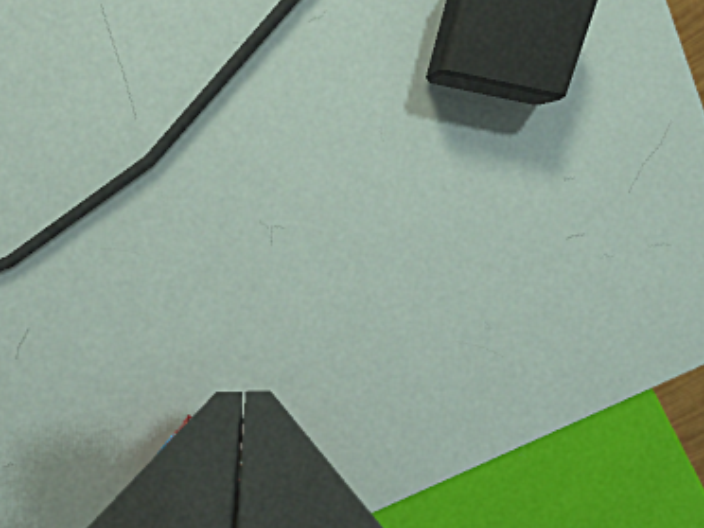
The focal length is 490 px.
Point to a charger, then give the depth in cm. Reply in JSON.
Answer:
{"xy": [513, 29], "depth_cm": 15.0}

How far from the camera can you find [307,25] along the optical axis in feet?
0.513

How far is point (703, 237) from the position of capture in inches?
7.48

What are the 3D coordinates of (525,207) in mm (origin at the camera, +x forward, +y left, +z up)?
(179, -55, 18)

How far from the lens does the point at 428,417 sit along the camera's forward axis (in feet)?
0.622

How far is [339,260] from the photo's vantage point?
173mm

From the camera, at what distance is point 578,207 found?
0.181 m

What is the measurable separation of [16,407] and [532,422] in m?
0.196

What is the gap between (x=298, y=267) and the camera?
0.171 meters

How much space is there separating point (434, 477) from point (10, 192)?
188mm

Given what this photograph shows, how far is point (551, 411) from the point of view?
19.6 cm

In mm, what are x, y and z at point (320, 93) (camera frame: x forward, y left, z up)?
(161, 11, 54)

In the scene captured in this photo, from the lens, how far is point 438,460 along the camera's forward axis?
0.194 meters
